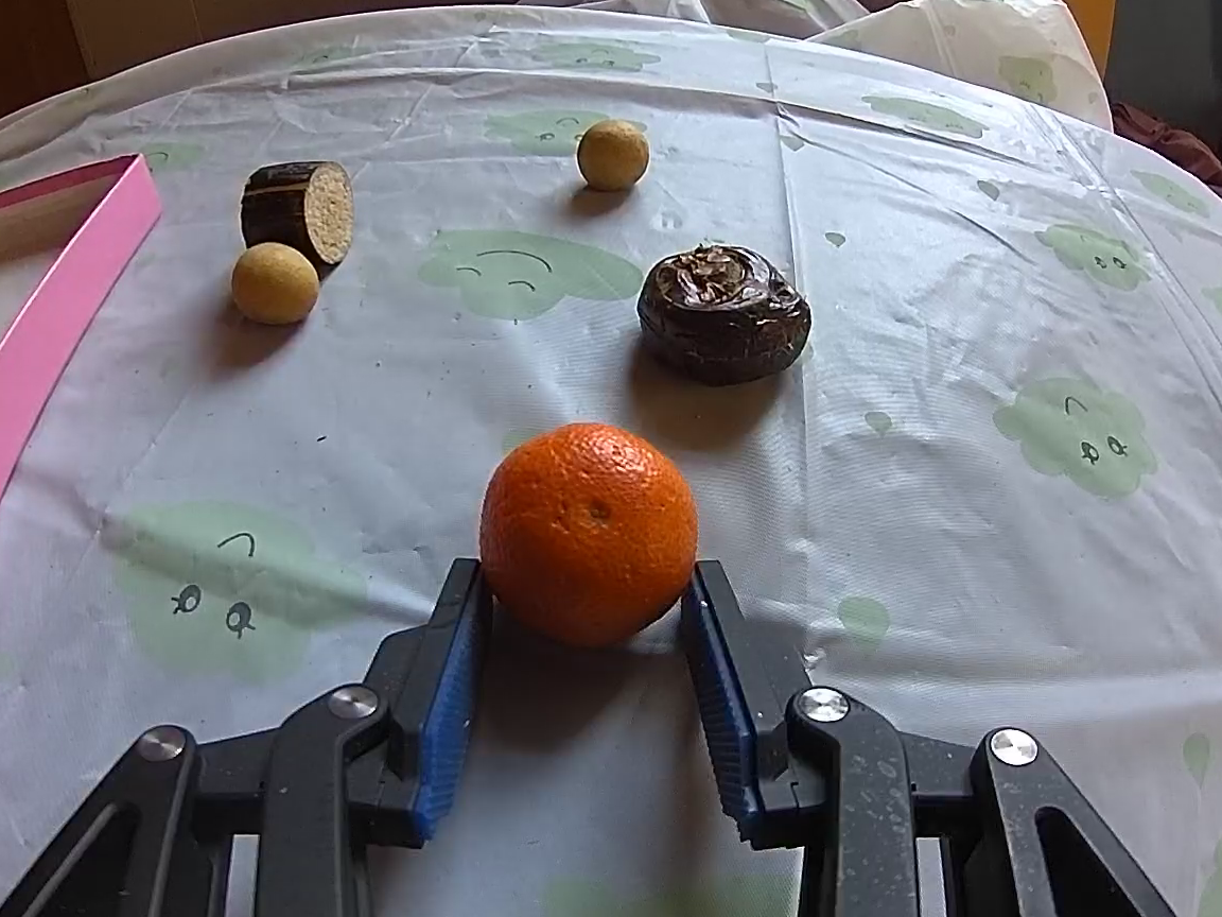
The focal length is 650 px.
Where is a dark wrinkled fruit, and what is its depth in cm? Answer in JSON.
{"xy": [721, 313], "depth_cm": 14.8}
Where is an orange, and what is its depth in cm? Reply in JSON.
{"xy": [586, 538], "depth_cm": 10.1}
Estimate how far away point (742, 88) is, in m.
0.291
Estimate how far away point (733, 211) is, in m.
0.216
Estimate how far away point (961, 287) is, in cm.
19.1
